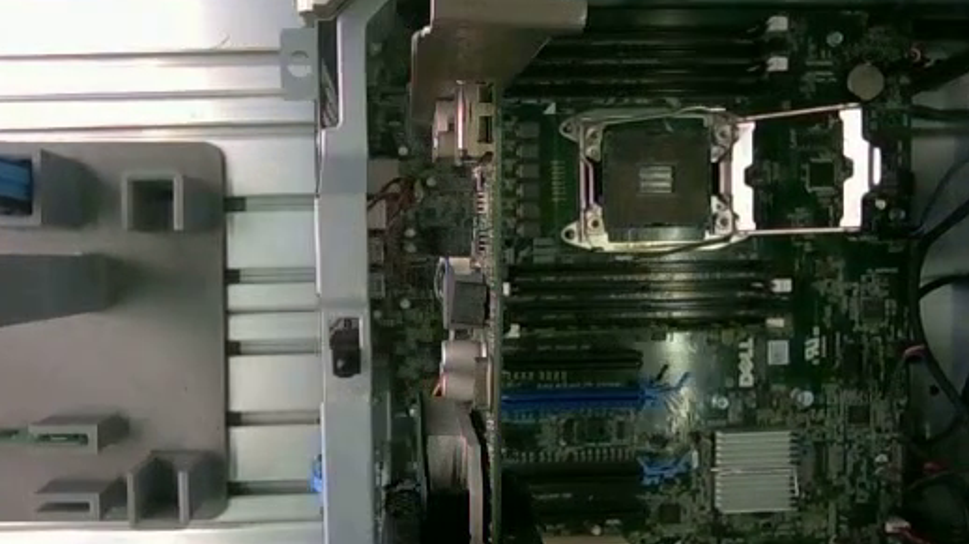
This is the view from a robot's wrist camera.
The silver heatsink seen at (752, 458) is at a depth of 39.5 centimeters.
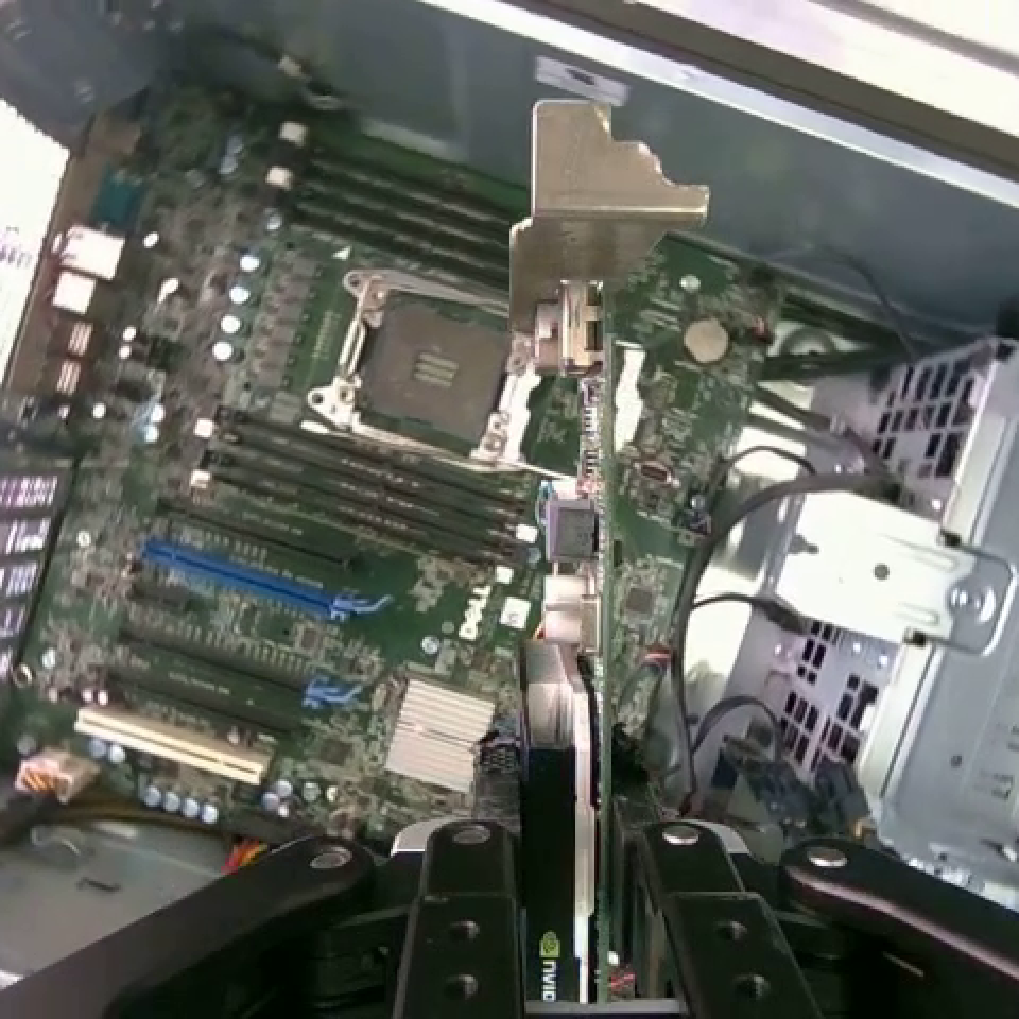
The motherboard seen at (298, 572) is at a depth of 38.1 centimeters.
